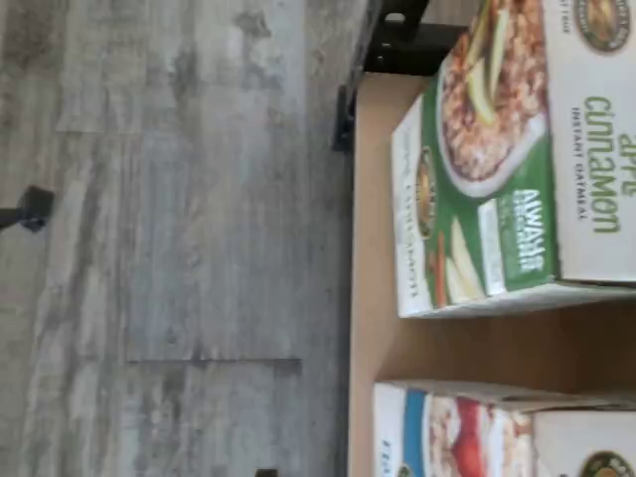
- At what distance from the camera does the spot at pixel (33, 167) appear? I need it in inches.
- About 18.7 inches
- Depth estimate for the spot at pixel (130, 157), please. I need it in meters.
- About 0.482 meters
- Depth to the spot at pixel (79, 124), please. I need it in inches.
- About 19.1 inches
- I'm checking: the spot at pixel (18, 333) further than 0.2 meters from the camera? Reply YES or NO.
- YES
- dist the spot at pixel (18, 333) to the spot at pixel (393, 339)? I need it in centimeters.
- About 27.8 centimeters
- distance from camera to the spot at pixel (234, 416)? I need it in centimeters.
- About 45.1 centimeters
